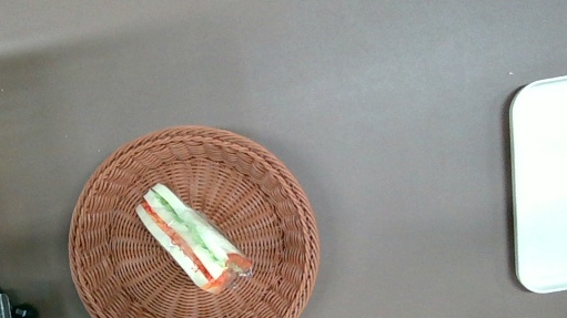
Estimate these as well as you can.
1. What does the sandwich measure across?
5.3 centimeters.
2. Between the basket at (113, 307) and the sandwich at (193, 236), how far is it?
16.2 centimeters.
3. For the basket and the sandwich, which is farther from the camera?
The basket.
